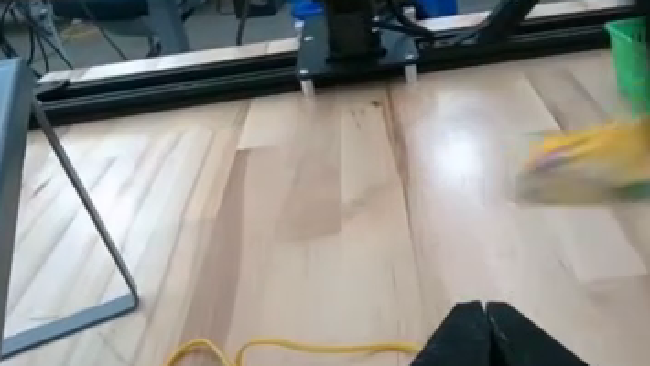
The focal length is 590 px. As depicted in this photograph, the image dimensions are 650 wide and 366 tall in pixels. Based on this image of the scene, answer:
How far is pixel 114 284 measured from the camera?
0.408 m

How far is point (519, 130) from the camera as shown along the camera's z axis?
48.4 centimetres

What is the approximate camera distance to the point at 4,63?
12.17 inches

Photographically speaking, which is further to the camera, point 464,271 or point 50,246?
point 50,246

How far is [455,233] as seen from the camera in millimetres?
381

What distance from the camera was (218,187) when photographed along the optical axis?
497mm

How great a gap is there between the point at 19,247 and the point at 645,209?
444 mm

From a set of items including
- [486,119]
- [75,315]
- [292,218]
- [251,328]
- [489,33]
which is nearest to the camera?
[251,328]

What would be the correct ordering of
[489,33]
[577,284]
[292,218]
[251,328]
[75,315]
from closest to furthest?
[577,284] → [251,328] → [75,315] → [292,218] → [489,33]

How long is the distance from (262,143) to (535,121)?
24.1 centimetres

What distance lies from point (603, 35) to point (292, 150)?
356 millimetres

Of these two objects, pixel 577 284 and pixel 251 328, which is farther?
pixel 251 328

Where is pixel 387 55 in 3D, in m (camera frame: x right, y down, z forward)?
(0.066, -0.131, 0.622)

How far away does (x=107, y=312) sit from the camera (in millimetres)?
383

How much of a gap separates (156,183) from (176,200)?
37 millimetres

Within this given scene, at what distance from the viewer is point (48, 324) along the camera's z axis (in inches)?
15.07

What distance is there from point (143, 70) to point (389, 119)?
1.077 ft

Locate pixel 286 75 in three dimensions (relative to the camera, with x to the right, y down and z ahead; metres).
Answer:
(-0.036, -0.110, 0.640)

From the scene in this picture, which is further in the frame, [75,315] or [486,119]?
[486,119]

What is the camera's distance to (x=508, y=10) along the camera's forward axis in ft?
2.035

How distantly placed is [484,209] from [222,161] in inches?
9.47

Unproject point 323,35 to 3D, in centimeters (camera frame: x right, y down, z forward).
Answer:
(0.1, -16.8, 70.6)

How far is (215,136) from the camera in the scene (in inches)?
22.93
